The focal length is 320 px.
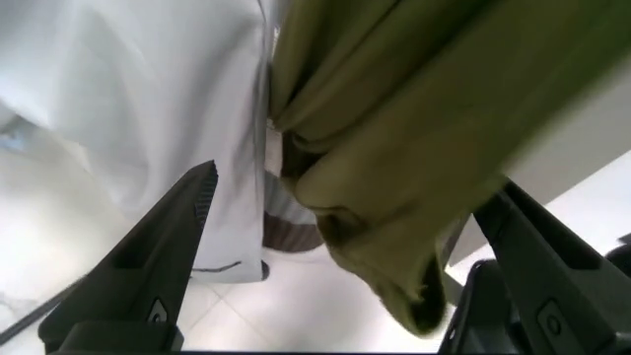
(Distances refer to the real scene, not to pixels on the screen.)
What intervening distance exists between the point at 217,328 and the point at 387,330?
0.42m

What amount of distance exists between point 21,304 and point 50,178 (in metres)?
0.31

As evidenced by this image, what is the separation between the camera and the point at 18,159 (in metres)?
0.81

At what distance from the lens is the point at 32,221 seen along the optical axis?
0.73 meters

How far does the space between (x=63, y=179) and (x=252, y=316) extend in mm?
593

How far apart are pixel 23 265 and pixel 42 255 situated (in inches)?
1.40

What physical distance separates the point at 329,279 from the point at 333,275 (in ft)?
0.05

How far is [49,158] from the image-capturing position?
83.4cm

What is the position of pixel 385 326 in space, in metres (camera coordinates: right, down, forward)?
(0.187, 0.379, 0.814)

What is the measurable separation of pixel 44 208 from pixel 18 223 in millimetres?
56

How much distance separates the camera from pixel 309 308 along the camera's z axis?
786mm

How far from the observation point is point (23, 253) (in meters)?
0.69

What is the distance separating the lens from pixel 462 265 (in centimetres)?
83.2

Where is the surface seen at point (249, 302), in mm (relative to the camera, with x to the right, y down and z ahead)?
(-148, 292, 755)

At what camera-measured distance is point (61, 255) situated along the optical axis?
706 millimetres

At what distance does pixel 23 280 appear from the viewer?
2.163ft

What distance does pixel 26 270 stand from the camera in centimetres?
67.2

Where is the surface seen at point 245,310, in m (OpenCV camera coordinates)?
(-0.155, 0.306, 0.743)
